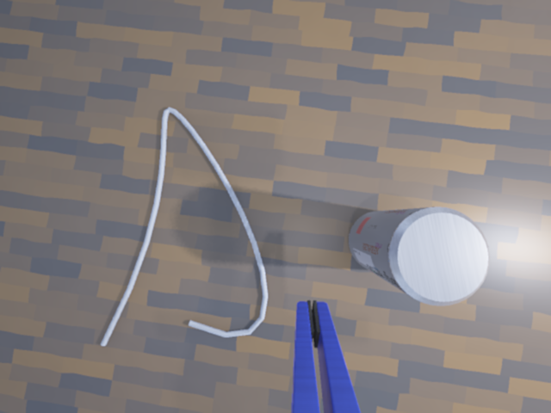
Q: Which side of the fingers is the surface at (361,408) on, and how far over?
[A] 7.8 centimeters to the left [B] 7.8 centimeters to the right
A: [B]
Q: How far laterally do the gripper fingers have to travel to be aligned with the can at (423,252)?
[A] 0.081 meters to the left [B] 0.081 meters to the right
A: [B]
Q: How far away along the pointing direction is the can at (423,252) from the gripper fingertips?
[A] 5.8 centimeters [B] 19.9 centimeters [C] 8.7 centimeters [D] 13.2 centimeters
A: [A]
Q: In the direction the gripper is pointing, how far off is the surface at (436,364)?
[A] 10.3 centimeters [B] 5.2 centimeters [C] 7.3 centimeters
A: [C]
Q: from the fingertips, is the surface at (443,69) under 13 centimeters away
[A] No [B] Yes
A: [A]
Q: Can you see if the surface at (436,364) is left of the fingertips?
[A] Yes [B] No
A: [B]
